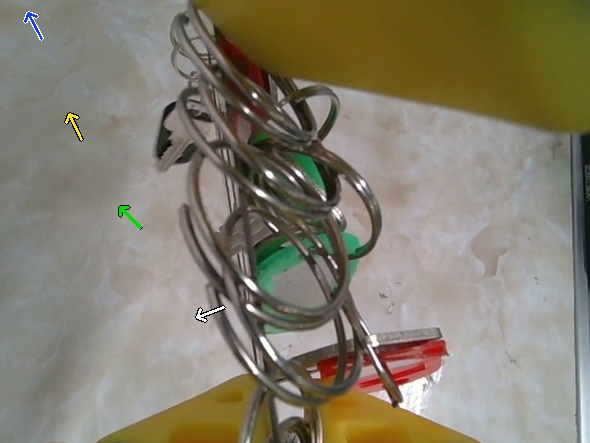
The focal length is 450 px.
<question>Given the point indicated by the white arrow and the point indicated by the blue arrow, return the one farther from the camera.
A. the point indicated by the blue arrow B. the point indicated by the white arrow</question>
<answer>A.</answer>
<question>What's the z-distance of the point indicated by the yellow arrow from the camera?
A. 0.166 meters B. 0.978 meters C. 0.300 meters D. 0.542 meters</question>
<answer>C.</answer>
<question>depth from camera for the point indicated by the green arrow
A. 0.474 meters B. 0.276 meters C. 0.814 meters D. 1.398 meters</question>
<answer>B.</answer>
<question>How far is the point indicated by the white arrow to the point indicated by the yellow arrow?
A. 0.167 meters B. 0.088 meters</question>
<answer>A.</answer>
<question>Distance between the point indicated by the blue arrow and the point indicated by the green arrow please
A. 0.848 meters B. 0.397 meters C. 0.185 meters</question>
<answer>C.</answer>
